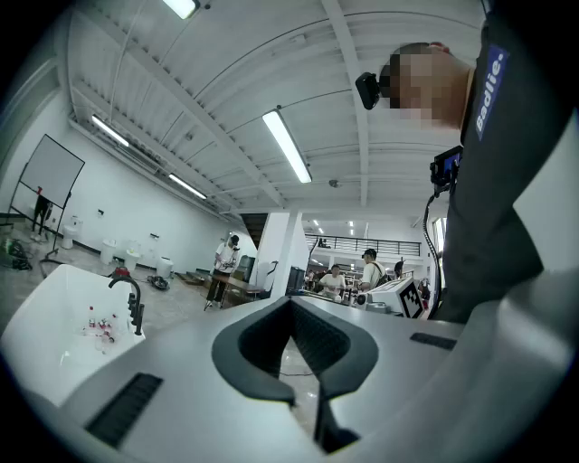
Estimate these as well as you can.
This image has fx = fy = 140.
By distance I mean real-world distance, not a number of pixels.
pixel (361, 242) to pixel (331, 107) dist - 5.717 m
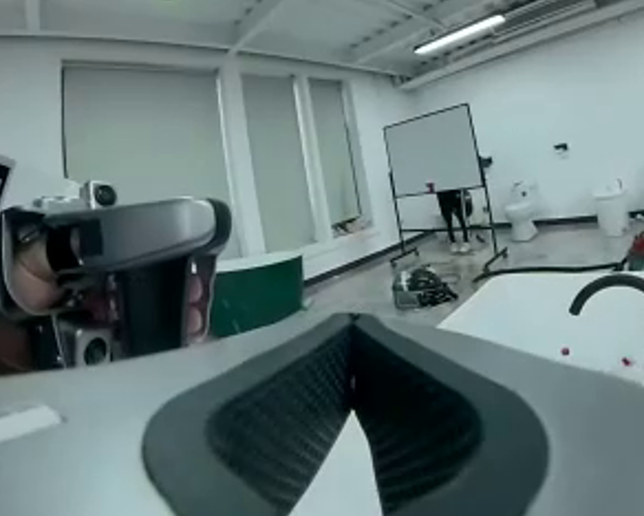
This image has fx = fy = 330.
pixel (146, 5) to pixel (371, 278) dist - 3.734 m
